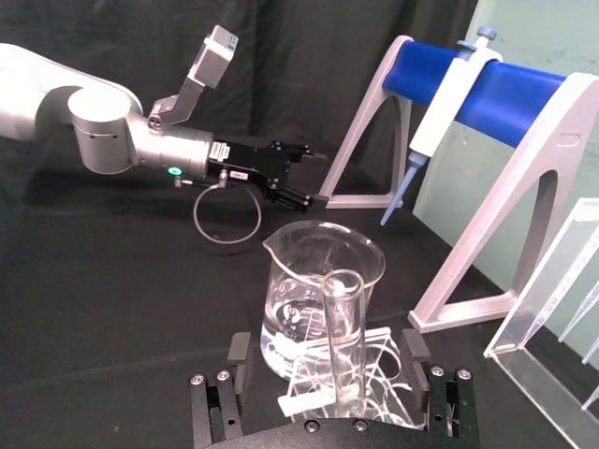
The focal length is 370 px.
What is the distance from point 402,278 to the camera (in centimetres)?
48.3

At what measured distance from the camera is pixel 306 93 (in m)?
0.872

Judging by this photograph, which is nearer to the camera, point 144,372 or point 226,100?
point 144,372

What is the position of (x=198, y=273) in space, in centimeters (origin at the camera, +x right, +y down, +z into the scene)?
(-11.5, 5.6, 42.4)

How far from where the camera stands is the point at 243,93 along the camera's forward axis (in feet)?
2.671

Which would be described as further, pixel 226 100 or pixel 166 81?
pixel 226 100

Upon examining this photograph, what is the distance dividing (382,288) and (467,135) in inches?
23.06

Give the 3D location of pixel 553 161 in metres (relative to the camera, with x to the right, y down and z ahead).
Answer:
(0.227, -0.057, 0.326)

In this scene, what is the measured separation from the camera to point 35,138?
399mm

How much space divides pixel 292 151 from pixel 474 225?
0.790 feet

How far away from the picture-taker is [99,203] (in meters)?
0.516

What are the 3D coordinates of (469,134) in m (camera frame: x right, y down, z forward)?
(0.402, -0.215, 0.865)

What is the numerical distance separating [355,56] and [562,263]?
680mm

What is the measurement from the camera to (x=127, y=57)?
711 millimetres

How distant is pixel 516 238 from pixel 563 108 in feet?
1.800

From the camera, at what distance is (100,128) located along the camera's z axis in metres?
0.383

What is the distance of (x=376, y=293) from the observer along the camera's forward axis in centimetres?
45.0

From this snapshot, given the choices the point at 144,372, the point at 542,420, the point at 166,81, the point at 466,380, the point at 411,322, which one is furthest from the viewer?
the point at 166,81

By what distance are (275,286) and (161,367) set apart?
127mm

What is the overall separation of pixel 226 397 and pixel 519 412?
32.3 cm

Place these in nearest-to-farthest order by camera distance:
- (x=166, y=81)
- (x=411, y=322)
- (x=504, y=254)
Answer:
(x=411, y=322) → (x=166, y=81) → (x=504, y=254)

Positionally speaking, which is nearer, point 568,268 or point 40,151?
point 568,268

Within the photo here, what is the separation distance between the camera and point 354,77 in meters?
0.868
